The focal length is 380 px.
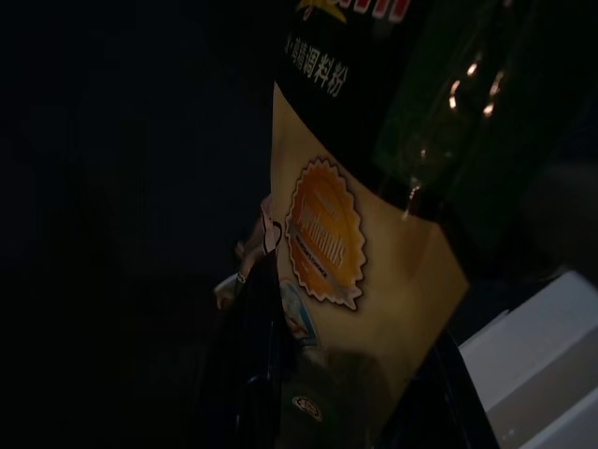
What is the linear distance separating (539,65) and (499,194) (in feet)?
0.053

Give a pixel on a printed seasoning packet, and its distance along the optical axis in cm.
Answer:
(364,235), 5.9 cm

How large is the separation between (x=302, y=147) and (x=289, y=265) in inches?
0.84

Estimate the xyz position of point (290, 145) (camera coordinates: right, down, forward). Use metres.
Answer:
(-0.002, -0.014, 0.069)

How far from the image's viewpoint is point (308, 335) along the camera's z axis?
69 mm

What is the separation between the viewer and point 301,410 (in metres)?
0.075

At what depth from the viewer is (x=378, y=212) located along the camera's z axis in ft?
0.188

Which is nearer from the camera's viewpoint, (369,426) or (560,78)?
(560,78)

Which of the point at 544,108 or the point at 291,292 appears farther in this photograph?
the point at 291,292

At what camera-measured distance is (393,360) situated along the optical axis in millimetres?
61

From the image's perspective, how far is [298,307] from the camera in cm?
6.9

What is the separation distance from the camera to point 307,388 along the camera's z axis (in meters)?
0.073

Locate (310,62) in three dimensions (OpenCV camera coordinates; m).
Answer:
(0.001, -0.027, 0.064)

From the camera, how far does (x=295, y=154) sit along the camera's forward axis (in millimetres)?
67

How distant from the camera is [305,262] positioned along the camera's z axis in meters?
0.066

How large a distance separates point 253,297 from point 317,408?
2.5 cm

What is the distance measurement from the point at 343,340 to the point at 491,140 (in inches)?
1.49
